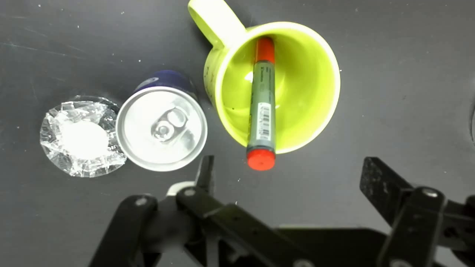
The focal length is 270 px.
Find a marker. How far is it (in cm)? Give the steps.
Position in the image: (264, 85)
Edge pixels: (251, 104), (275, 104)
Apparent span = 275 - 251 = 24 px
True span ~ 1.6 cm
Depth = focal length * true span / apparent span = 270 * 1.6 / 24 = 18.0 cm
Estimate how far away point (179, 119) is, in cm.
16.1
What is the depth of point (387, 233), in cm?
37.9
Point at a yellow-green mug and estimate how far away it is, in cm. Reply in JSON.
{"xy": [312, 89], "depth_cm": 20.9}
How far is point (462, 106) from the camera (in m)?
0.34
